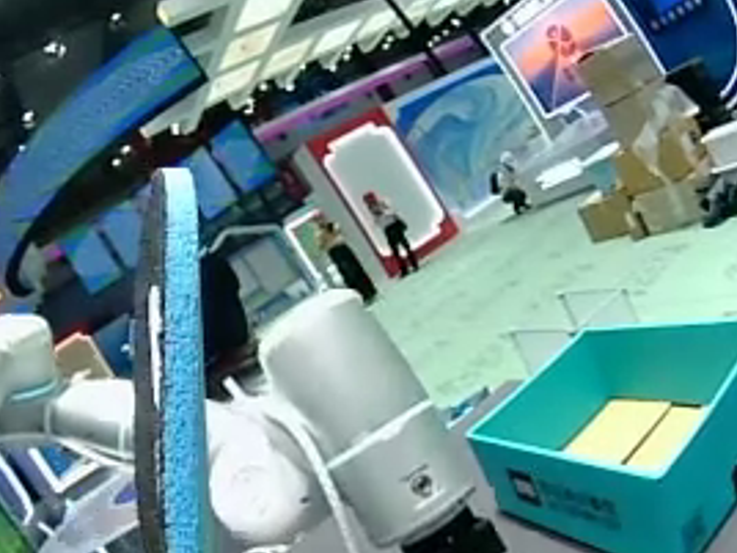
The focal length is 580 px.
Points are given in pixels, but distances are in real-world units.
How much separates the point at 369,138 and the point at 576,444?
8.27 m

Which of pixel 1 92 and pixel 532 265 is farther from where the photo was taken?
pixel 1 92

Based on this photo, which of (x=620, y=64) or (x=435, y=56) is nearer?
(x=620, y=64)

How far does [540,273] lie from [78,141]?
6.21m

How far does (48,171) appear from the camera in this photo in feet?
23.79

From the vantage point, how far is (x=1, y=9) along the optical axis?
5623 mm

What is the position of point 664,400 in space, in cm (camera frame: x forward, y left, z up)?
(83.1, -48.1, -16.7)

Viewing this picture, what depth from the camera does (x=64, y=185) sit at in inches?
292.44

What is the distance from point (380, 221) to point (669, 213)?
5.08 m

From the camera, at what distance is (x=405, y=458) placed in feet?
1.29

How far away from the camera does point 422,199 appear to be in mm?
8822

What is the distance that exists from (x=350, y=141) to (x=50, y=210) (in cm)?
456.3

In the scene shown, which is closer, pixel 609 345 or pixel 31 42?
pixel 609 345

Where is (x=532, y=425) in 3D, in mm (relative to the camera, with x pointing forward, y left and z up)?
(872, -264, -217)

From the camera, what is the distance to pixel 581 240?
5.25 metres

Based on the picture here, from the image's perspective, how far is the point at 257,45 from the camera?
28.176 ft

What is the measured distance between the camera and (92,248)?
293.65 inches

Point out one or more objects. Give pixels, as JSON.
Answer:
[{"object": "insole", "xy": [182, 455]}]
